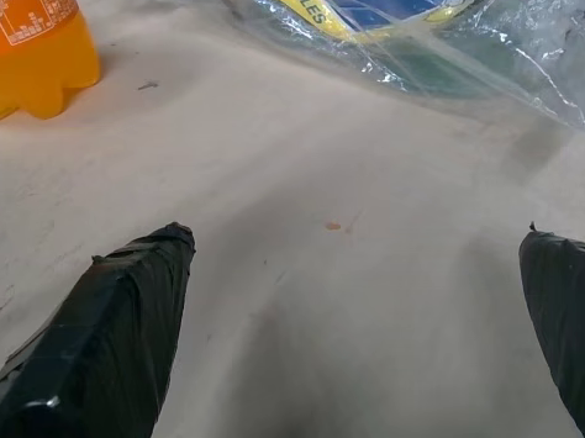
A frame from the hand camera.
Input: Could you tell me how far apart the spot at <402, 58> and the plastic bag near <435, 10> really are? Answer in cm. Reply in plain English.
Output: Roughly 2.1 centimeters.
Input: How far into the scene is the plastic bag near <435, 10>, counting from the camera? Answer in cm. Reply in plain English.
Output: About 17.8 centimeters.
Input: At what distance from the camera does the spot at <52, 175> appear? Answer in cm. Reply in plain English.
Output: About 16.7 centimeters.
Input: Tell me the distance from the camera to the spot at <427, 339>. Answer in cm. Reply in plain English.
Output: The camera is 11.1 centimeters from the spot at <427, 339>.
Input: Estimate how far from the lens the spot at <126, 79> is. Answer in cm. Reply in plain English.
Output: Depth: 20.7 centimeters.
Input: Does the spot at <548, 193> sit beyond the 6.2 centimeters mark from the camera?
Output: yes
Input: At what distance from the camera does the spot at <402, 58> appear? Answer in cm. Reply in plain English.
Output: About 18.4 centimeters from the camera.
